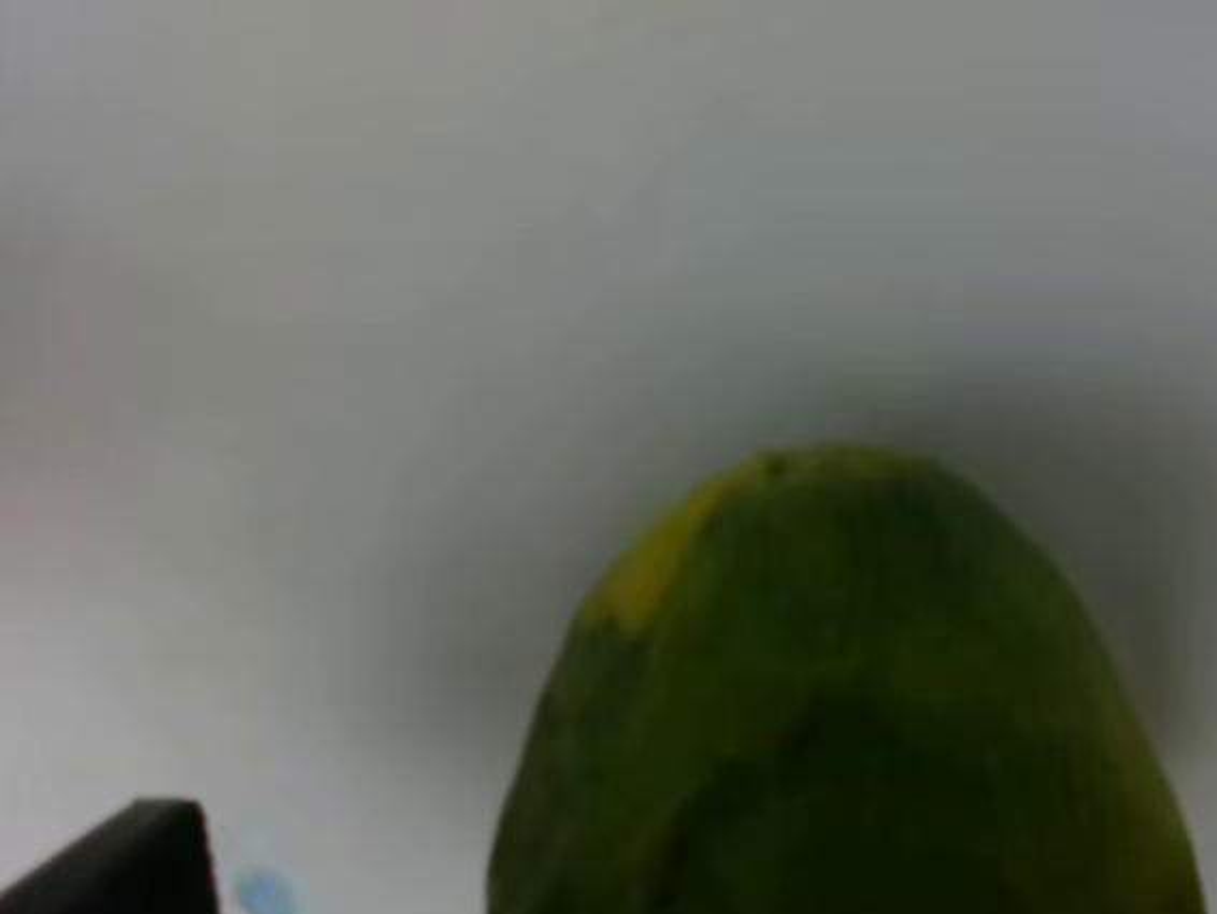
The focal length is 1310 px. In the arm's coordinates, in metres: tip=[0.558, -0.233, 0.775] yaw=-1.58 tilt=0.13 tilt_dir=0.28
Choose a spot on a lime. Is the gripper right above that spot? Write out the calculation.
Lime: at (839, 751)
Spot straight below the gripper: (720, 846)
Gap right in the picture ≈ 0.009 m
Gap up in the picture ≈ 0.016 m
Picture right, in the arm's axes = (cos(yaw), sin(yaw)) = (cos(-1.58), sin(-1.58)) = (-0.009, -1.000)
Picture up, in the arm's axes = (-sin(yaw), cos(yaw)) = (1.000, -0.009)
Move = gap right · picture right + gap up · picture up = 0.009 · (-0.009, -1.000) + 0.016 · (1.000, -0.009) = (0.016, -0.009) m
Goal = tip + move = (0.558, -0.233) + (0.016, -0.009) = (0.574, -0.242) m
Length of the move = √(0.016² + (-0.009)²) = 0.018 m
Lined up (within 0.02 m)? 0.018 < 0.02, so yes
